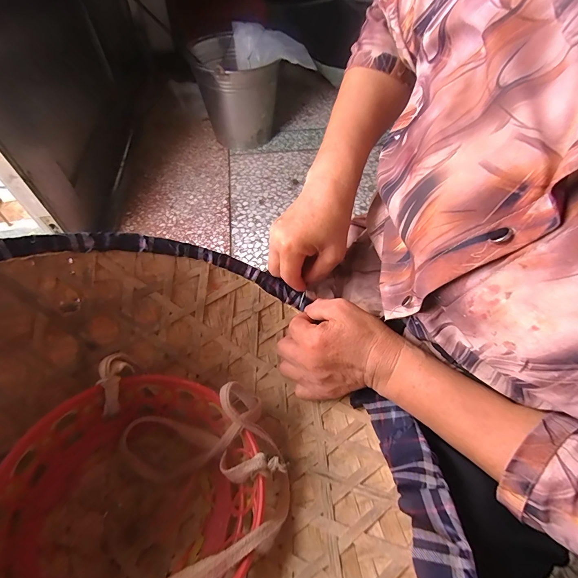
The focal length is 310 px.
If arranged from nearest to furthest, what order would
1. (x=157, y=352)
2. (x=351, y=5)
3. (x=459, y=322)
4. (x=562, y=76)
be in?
(x=562, y=76) → (x=459, y=322) → (x=157, y=352) → (x=351, y=5)

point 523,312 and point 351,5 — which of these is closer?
point 523,312

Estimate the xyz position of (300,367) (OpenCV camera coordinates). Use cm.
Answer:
(1.1, 7.6, 30.5)

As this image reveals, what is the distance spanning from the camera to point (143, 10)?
1.342 metres

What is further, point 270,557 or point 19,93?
point 19,93

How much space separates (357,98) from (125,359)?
0.343 meters

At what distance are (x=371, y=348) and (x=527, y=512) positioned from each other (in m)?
0.148

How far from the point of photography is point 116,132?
1.184 m

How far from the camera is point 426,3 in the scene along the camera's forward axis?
0.828 feet

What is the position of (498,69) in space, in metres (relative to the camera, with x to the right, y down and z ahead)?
(0.113, -0.118, 0.169)

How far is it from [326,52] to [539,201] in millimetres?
2089

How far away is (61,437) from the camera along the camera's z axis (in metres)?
0.251

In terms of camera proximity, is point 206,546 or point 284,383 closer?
point 206,546

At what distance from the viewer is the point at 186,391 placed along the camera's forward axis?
300 mm

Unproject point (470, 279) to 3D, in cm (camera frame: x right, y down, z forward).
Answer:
(11.4, -0.6, 19.7)

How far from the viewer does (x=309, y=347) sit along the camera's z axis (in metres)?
0.285

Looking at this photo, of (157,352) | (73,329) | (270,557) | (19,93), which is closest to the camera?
(270,557)

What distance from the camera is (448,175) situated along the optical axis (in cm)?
19.6

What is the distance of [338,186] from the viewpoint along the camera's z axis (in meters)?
0.305

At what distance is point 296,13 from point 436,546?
2.268 metres

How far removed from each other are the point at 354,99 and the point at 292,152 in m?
0.952

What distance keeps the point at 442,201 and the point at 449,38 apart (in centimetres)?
10.5

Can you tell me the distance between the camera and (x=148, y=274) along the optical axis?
1.062ft
